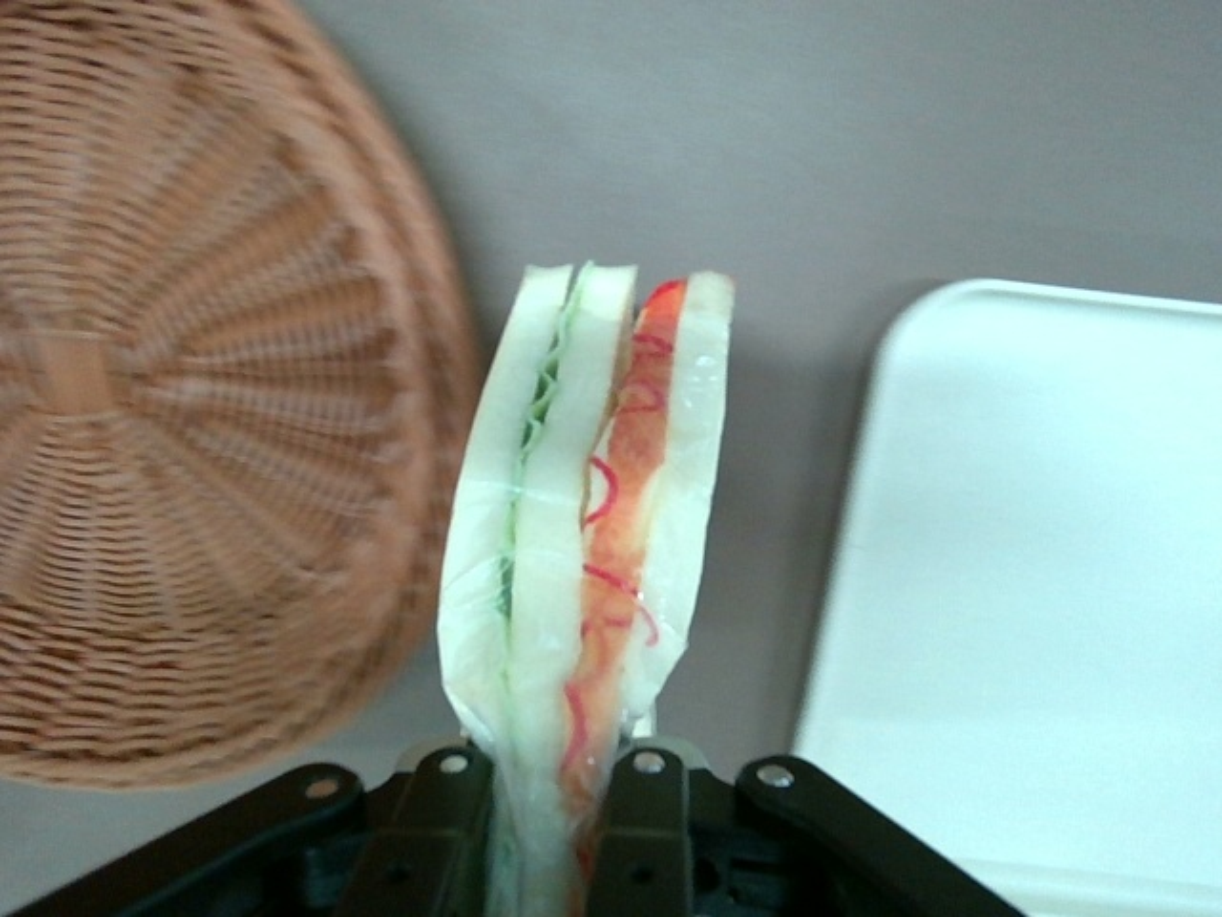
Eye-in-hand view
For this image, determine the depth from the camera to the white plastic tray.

299 millimetres

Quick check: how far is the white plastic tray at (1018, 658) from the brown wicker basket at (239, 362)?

320 millimetres

